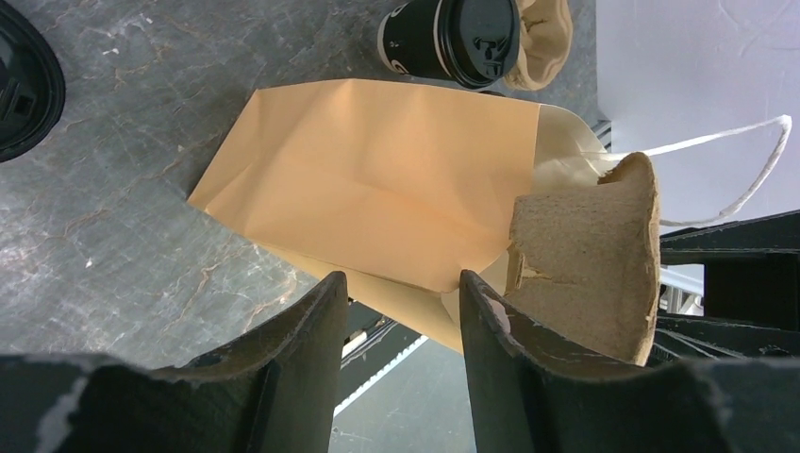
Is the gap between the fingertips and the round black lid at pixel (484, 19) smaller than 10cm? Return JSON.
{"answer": false}
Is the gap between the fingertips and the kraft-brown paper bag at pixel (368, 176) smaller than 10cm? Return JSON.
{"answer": true}
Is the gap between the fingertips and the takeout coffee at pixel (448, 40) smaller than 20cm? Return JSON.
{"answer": false}
